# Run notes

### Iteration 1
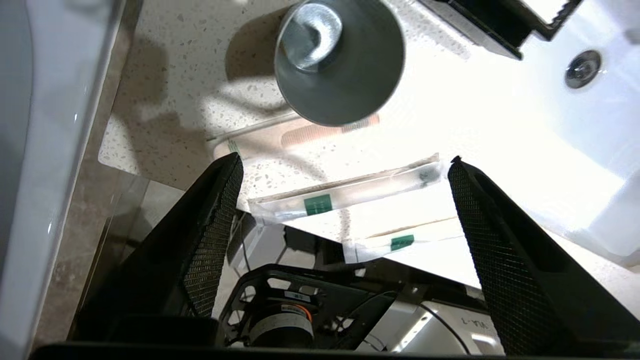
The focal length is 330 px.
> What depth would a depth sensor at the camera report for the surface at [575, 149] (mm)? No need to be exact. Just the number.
585
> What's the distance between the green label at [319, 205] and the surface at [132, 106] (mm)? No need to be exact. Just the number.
199

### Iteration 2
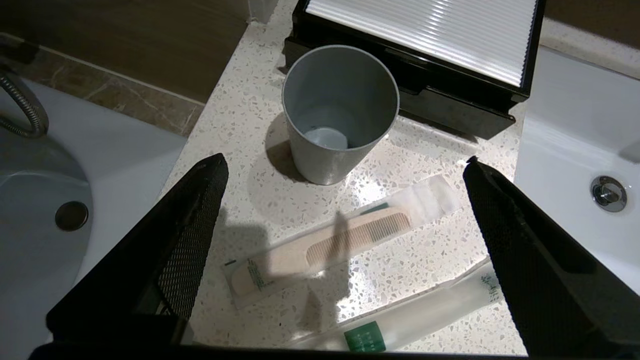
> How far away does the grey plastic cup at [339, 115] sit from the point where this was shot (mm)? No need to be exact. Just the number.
297
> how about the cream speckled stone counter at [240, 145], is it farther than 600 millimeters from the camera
nope
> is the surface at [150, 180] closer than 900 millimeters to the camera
yep

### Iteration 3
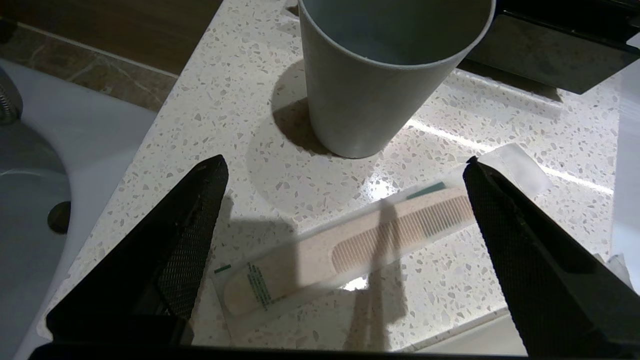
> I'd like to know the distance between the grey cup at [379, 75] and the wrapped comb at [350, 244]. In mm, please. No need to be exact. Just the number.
114

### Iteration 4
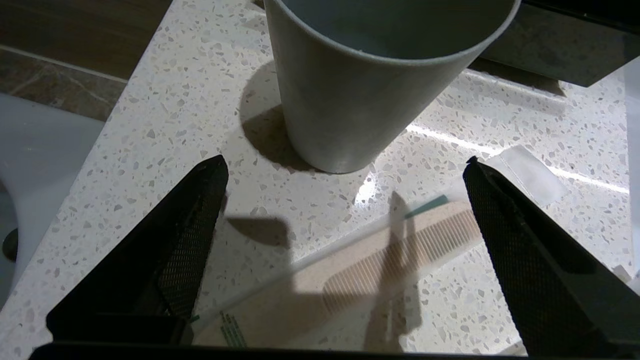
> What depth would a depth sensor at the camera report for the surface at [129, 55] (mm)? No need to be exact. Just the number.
492
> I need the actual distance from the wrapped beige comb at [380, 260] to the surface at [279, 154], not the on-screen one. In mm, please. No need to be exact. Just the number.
82
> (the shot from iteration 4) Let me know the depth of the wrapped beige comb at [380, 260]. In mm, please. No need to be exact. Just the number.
174
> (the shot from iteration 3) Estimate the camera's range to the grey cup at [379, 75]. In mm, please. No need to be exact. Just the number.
117

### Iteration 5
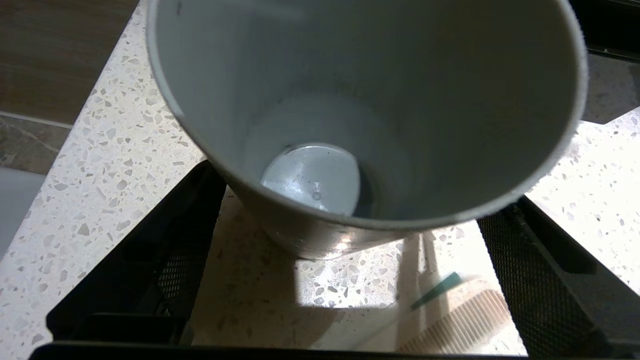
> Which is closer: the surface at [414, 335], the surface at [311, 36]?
surface at [311, 36]
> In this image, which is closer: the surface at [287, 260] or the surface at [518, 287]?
surface at [518, 287]
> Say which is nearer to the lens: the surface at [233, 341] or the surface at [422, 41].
surface at [422, 41]
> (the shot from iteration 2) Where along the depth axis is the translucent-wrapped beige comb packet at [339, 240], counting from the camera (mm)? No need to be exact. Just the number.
293
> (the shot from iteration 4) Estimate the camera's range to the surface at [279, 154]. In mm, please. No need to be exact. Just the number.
189

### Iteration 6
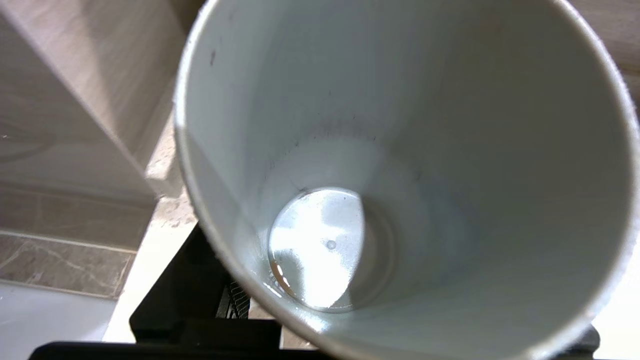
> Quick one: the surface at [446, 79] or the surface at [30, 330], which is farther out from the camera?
surface at [30, 330]
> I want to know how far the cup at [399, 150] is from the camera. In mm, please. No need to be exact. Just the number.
116
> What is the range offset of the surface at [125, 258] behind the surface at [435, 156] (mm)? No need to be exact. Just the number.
425
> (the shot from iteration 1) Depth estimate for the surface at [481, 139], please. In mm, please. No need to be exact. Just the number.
369
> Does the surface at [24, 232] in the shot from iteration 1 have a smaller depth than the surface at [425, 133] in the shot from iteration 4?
nope
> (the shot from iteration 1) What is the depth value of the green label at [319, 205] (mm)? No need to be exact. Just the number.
353
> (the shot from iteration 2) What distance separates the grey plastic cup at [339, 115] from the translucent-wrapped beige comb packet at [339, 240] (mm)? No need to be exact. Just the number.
112
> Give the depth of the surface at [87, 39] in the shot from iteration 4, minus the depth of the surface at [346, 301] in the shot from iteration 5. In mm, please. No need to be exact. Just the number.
348
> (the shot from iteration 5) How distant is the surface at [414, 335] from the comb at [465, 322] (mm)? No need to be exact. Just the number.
25
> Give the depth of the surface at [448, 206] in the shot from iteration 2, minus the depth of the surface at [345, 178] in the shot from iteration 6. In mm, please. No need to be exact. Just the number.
168
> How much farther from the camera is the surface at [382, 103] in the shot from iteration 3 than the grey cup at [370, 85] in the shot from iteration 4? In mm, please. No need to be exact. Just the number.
50
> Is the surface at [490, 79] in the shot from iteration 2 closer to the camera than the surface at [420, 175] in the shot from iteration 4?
nope
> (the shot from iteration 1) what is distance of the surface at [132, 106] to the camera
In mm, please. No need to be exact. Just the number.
285
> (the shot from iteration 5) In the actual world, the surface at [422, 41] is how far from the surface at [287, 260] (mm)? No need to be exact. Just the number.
105
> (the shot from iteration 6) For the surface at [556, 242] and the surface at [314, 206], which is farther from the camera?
surface at [314, 206]
